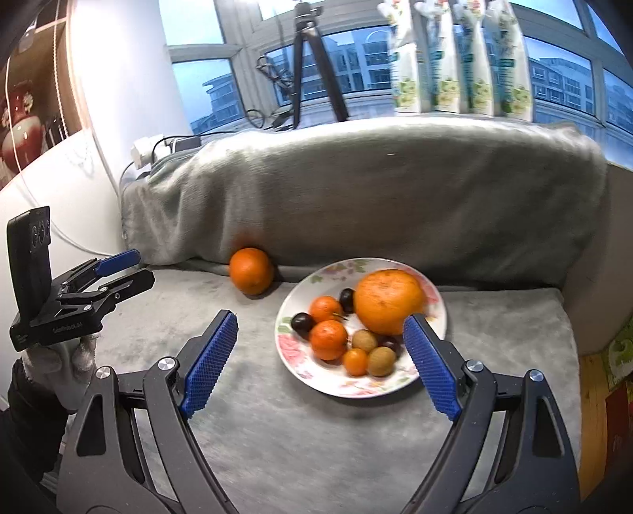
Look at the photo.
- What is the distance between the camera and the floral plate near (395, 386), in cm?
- 17.3 cm
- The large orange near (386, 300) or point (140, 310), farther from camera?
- point (140, 310)
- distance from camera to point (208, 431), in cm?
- 18.4 cm
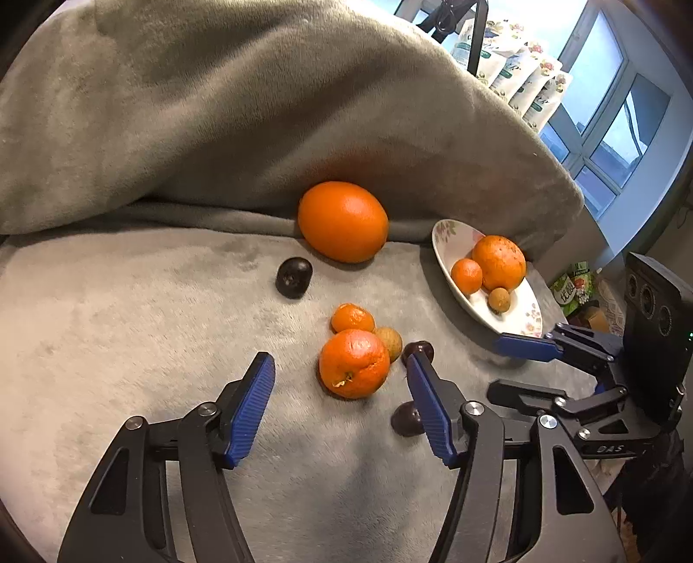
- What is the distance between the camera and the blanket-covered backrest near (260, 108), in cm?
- 13.0 cm
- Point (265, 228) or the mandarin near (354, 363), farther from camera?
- point (265, 228)
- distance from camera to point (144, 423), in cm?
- 6.1 cm
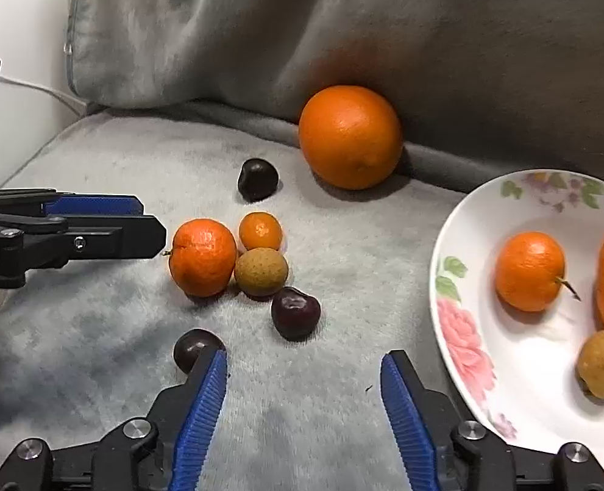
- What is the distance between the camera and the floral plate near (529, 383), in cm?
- 13.4 cm
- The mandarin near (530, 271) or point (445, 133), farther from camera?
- point (445, 133)
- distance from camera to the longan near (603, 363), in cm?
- 11.2 cm
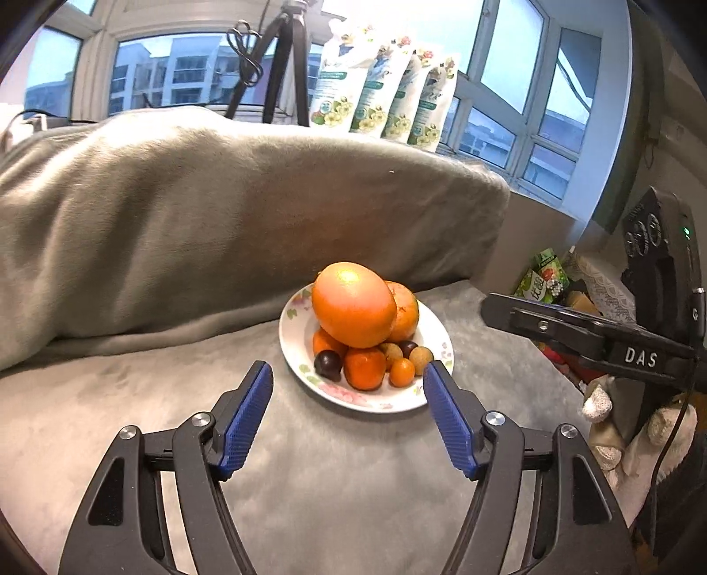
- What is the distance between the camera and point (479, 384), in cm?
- 27.3 cm
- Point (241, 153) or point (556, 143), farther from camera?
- point (556, 143)
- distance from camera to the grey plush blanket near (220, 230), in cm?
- 19.4 cm
